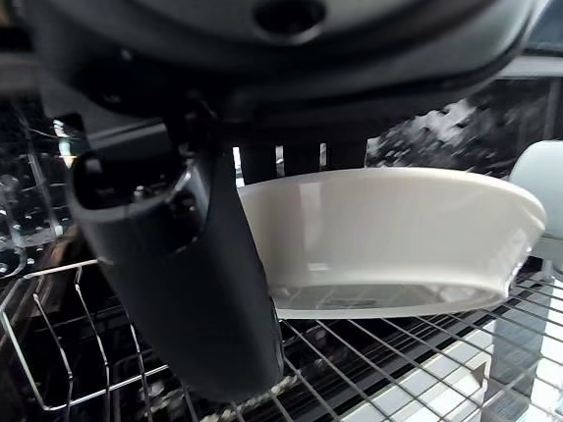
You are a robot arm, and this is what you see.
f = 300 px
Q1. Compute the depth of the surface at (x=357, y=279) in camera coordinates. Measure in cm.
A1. 9.9

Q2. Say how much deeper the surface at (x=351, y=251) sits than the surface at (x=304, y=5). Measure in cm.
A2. 5.2

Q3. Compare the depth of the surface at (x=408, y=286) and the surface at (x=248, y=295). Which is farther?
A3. surface at (x=408, y=286)

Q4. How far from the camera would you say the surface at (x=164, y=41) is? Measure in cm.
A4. 4.8

